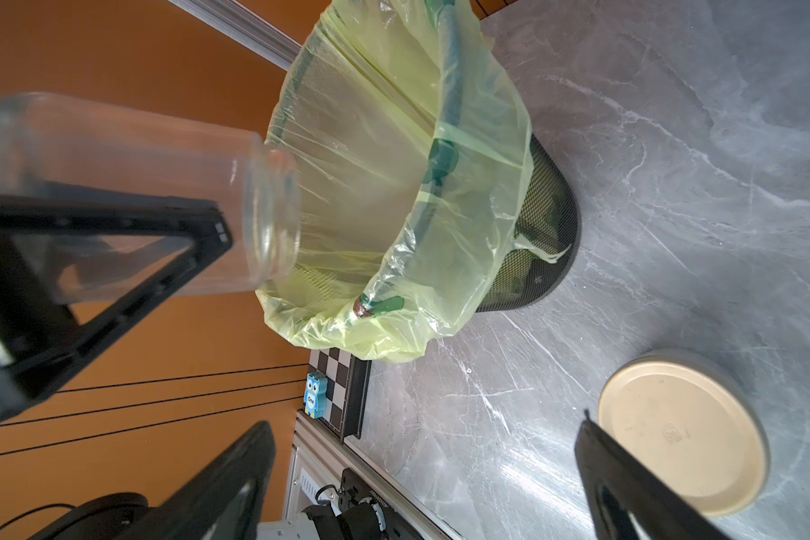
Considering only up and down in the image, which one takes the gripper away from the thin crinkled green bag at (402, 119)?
down
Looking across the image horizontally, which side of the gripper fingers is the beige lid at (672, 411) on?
right
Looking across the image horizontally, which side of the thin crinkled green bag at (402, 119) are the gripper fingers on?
right
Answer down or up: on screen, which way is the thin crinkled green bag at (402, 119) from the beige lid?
up
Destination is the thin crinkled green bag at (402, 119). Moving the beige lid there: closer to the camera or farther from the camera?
farther
